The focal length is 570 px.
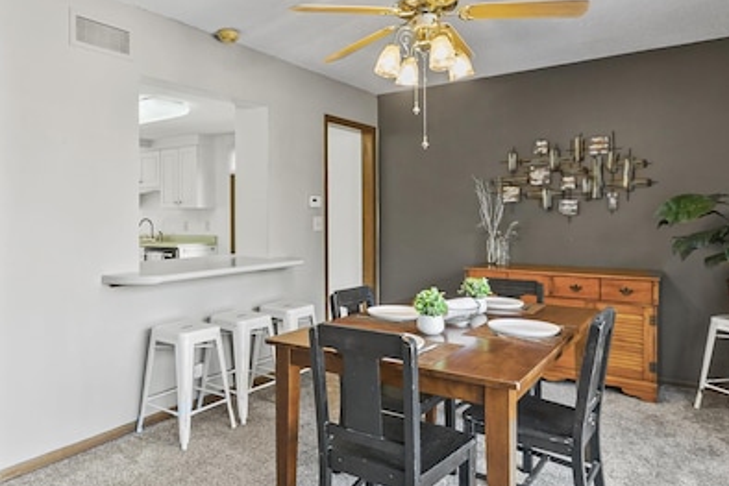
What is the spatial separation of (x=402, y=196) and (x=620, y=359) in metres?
2.26

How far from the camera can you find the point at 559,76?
15.9 ft

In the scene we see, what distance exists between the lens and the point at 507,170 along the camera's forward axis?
507 cm

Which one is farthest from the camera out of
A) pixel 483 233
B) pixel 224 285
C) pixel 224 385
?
pixel 483 233

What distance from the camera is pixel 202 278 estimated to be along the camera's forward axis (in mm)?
3584

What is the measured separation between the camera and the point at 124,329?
3.15 meters

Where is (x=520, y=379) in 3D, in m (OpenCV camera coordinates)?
(0.45, 0.41, 1.81)

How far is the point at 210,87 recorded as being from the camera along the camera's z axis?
12.1 ft

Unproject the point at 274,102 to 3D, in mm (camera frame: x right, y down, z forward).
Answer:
(-696, -1072, 4277)

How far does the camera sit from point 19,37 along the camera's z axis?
255 centimetres

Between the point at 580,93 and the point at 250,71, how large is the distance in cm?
260

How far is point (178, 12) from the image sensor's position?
3.26 metres

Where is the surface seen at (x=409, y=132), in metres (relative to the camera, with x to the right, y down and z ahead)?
(0.40, -1.05, 5.51)

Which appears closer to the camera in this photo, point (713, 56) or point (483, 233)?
point (713, 56)

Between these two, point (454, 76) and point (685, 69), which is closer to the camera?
point (454, 76)

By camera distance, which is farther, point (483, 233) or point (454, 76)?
point (483, 233)

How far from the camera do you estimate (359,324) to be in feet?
8.43

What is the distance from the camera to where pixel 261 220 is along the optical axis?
433cm

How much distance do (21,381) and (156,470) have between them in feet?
2.61

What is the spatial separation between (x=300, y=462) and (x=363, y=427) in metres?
1.14

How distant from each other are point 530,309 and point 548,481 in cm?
80

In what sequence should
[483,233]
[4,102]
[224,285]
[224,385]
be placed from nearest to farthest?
[4,102] < [224,385] < [224,285] < [483,233]

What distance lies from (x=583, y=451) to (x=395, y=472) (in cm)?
78
